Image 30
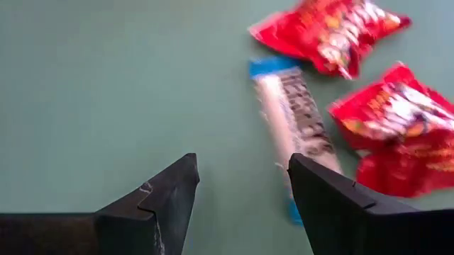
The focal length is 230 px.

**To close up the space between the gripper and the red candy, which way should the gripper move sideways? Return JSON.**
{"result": "right"}

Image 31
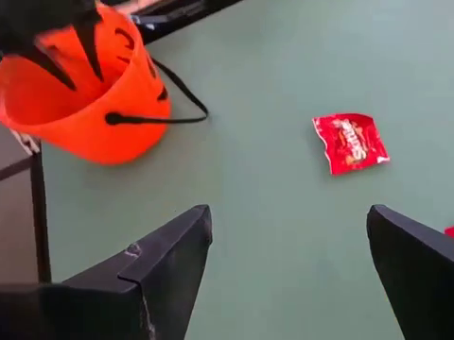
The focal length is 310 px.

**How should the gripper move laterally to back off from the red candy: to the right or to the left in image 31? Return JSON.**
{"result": "left"}

